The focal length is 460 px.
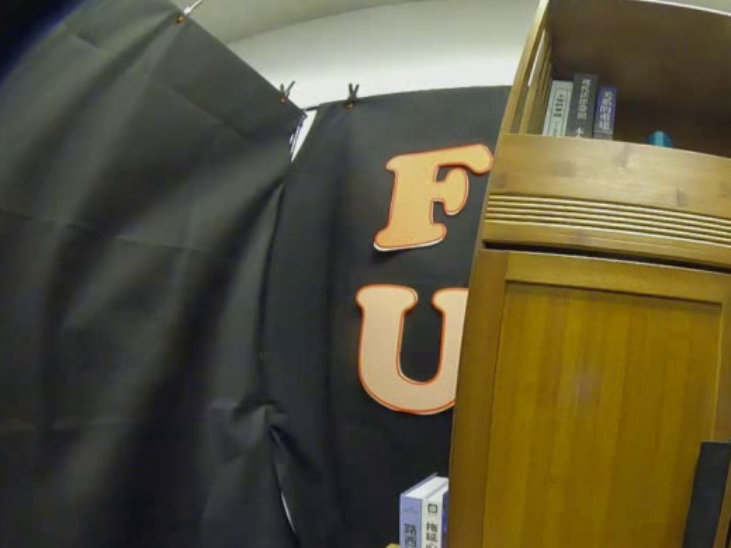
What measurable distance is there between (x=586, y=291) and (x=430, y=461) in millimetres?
761

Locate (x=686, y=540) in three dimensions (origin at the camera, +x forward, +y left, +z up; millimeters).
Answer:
(248, -258, -261)

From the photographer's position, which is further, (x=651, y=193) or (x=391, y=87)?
(x=391, y=87)

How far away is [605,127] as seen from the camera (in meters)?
0.62

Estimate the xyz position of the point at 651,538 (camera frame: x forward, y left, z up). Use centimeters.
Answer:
(28.2, -24.4, -27.7)

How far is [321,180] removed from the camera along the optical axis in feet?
4.18

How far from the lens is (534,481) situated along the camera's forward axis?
0.34 meters

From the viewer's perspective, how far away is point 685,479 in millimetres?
284

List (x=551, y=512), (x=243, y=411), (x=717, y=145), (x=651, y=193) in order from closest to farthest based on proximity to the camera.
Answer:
1. (x=551, y=512)
2. (x=651, y=193)
3. (x=717, y=145)
4. (x=243, y=411)

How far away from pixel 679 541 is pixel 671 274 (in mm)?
300

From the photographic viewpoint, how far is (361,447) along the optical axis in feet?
3.43

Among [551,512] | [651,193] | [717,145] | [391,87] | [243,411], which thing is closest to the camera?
[551,512]

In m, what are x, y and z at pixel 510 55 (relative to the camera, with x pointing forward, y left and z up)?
(1.225, -0.350, 0.792)

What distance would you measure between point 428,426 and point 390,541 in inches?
14.76

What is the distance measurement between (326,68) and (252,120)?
1.412ft

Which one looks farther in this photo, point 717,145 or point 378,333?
point 378,333

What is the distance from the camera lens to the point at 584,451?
1.093 ft

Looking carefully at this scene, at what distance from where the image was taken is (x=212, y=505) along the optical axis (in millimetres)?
880

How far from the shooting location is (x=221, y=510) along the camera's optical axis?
88.6cm

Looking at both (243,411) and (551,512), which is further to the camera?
(243,411)

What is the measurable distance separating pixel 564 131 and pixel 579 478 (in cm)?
58.7

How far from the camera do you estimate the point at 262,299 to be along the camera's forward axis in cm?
115.7

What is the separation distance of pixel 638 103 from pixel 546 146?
0.56 metres
